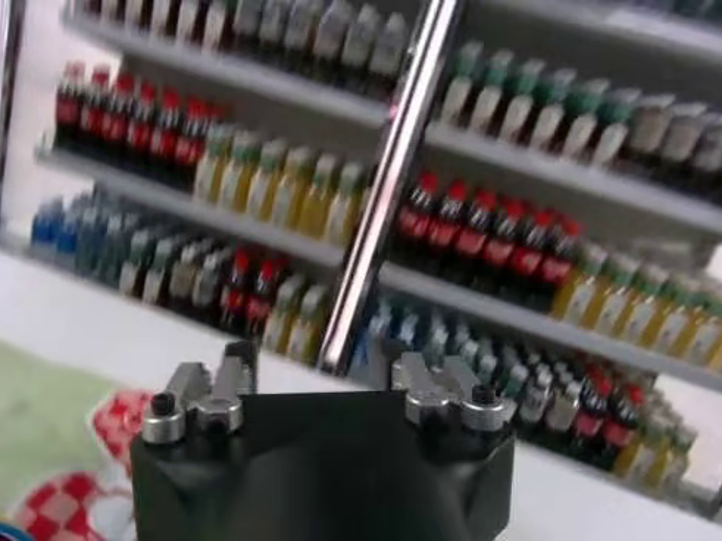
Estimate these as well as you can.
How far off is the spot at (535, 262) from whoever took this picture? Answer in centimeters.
120.5 cm
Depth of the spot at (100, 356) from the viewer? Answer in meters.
0.346 m
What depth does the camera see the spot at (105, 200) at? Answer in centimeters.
150.2 cm
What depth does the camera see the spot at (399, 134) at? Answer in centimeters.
107.2 cm
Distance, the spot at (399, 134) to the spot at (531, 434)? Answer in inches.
32.3 in
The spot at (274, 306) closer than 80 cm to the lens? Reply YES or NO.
NO
